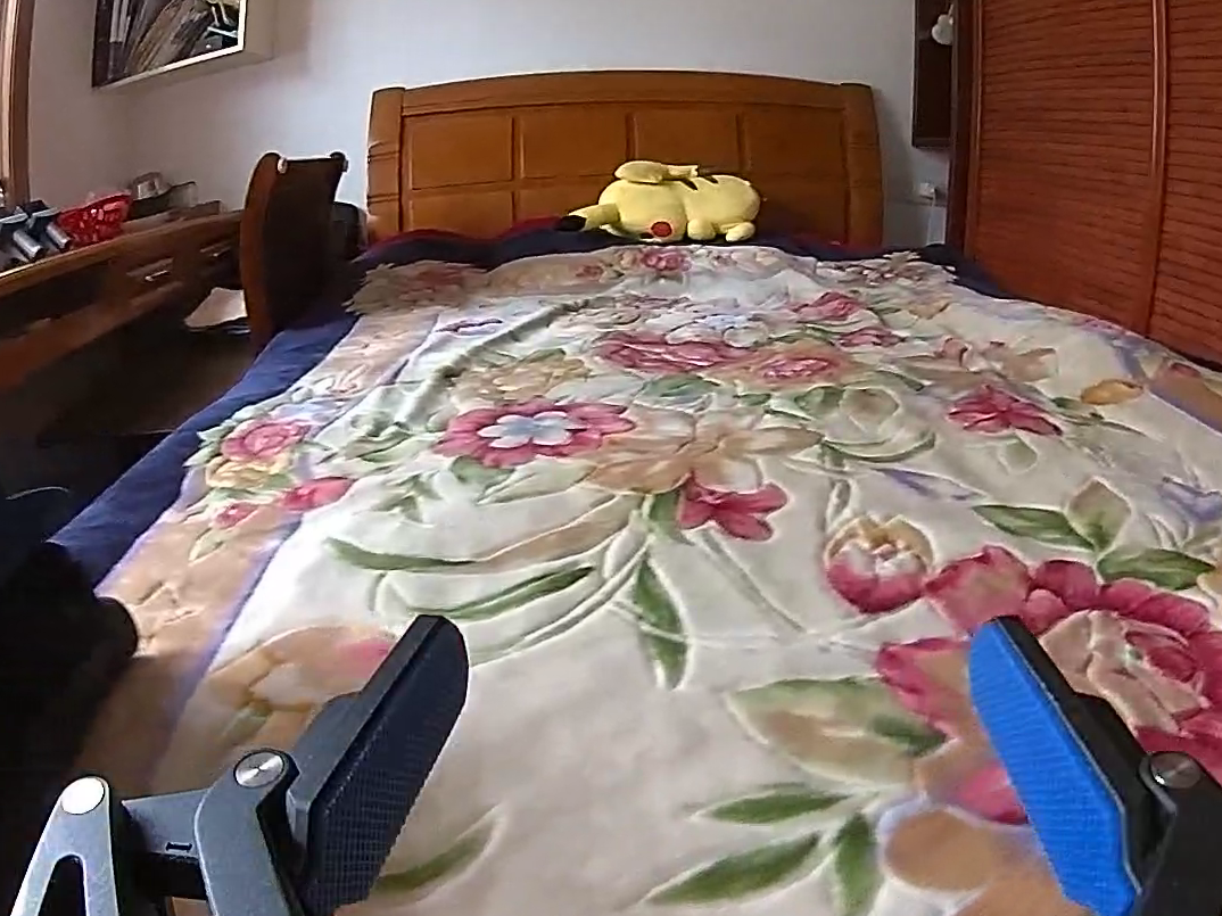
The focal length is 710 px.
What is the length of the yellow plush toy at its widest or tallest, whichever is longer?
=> I'd say 1.2 ft.
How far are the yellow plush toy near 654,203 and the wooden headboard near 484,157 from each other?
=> My estimate is 1.6 ft.
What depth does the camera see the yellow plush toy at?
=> Close to 5.2 ft.
